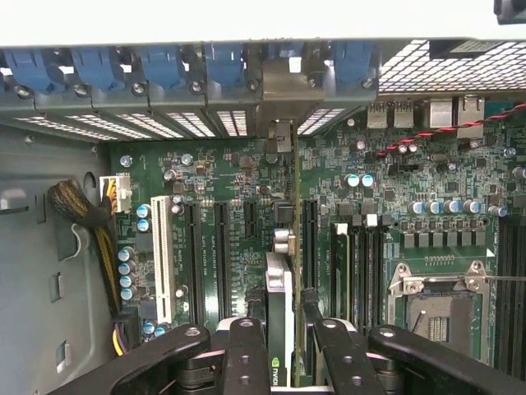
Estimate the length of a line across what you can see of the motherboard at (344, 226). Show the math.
Real size ≈ 26.6 cm
Edge pixels: (129, 212), (498, 237)
Size in pixels = sqrt((498 - 129)^2 + (237 - 212)^2) = 370 px
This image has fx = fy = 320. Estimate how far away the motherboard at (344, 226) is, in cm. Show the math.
Distance from the camera = focal length * real size / size in pixels = 320 * 26.6 / 370 = 23.0 cm
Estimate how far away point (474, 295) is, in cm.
23.3
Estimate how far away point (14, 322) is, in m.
0.139
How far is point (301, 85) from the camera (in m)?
0.116
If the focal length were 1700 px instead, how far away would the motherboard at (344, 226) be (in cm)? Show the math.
Distance from the camera = focal length * real size / size in pixels = 1700 * 26.6 / 370 = 122.2 cm
